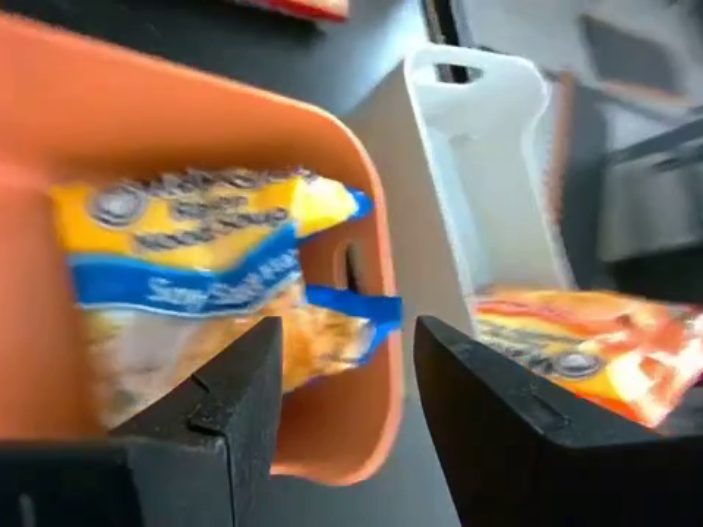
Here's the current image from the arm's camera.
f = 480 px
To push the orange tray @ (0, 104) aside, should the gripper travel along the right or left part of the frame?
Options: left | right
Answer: left
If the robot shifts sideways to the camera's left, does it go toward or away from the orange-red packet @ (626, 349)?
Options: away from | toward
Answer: away from
